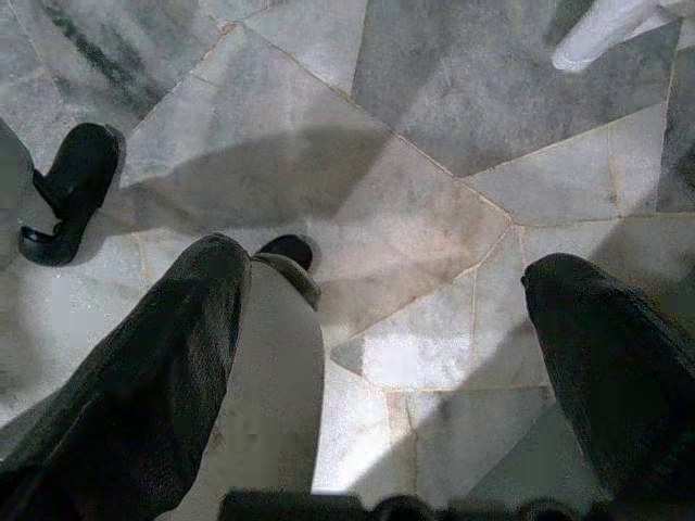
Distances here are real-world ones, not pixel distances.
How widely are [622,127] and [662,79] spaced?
0.094 metres

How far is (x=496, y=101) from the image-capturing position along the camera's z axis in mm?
626

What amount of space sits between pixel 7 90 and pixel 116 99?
5.36 inches

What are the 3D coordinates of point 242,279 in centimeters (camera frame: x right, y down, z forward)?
(-2.2, 0.5, 9.3)

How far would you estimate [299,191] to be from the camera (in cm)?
61.2

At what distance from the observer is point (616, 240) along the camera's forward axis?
0.661 metres

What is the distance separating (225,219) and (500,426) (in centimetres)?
50.5

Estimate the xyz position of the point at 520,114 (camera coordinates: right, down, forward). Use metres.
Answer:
(0.249, -0.203, 0.630)

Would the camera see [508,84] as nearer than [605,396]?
No

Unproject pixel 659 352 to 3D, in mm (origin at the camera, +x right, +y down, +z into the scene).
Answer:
(45, 14, 63)

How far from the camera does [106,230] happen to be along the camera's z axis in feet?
1.952

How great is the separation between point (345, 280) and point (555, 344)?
21.18 inches

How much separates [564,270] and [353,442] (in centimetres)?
61.7

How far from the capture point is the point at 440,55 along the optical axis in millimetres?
614

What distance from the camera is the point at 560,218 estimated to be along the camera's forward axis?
2.137ft

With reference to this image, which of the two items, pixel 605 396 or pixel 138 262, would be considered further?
pixel 138 262

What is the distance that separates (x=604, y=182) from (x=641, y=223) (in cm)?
8.6

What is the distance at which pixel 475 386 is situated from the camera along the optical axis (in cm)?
65.1

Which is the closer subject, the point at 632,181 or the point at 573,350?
the point at 573,350

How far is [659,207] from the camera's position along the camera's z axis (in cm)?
66.5

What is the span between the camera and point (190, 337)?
0.220 feet
